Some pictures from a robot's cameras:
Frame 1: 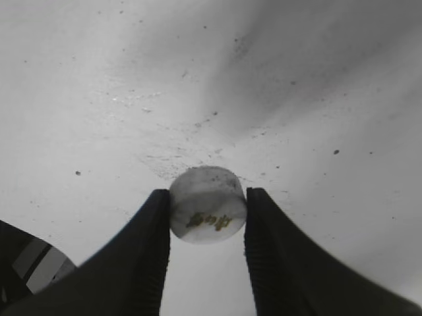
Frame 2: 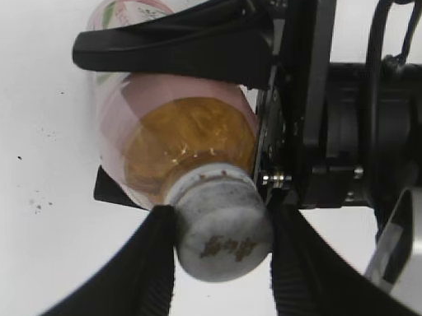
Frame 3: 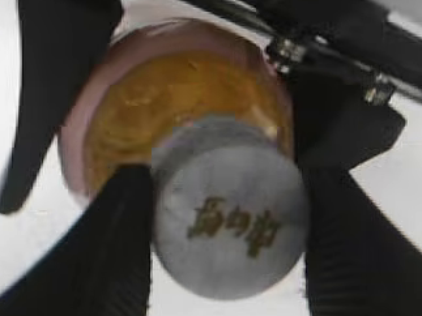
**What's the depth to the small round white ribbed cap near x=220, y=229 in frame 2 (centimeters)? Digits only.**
10.7

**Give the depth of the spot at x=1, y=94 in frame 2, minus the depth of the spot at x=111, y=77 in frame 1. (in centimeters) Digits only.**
14.7

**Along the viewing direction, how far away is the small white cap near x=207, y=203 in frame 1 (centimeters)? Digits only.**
10.9

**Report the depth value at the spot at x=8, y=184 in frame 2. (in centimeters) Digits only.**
33.3

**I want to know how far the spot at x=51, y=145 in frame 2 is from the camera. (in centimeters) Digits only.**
32.5

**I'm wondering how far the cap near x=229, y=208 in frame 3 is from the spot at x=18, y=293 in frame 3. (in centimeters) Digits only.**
4.0

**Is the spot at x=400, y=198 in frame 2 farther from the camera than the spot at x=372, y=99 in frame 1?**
no

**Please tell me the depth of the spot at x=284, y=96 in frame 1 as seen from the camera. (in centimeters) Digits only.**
15.1

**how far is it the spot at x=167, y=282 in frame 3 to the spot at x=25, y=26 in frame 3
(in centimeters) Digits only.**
23.6

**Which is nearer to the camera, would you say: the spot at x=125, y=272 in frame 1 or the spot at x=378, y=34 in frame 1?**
spot at x=125, y=272 in frame 1

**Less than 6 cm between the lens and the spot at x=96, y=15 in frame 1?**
no

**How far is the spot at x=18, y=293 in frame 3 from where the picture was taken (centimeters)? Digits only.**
8.1

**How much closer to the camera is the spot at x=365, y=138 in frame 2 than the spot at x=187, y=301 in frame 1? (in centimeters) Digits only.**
9.8

